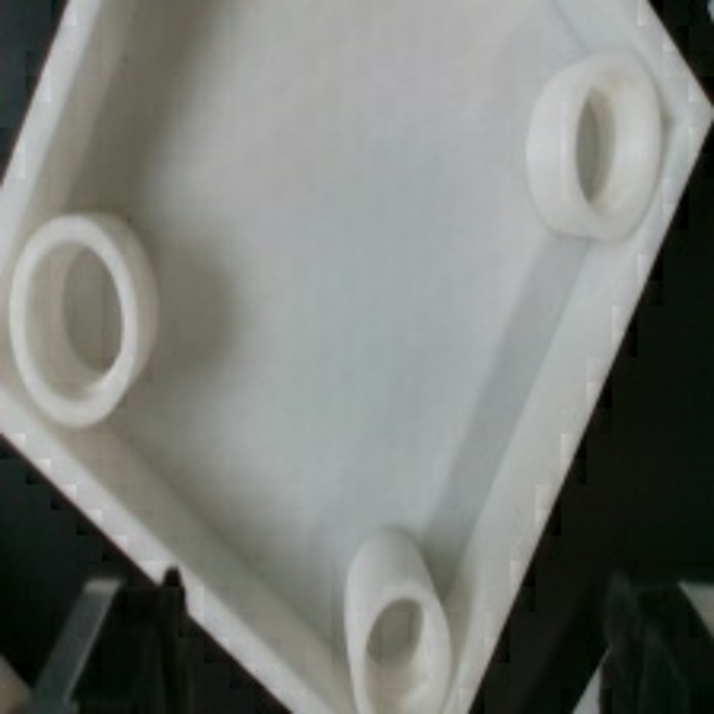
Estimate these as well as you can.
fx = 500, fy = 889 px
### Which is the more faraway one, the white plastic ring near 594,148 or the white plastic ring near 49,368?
the white plastic ring near 594,148

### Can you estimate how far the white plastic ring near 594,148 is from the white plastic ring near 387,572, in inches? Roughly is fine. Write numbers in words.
four inches

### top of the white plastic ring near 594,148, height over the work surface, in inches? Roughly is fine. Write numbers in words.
one inch

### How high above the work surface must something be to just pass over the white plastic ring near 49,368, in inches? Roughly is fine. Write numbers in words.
one inch

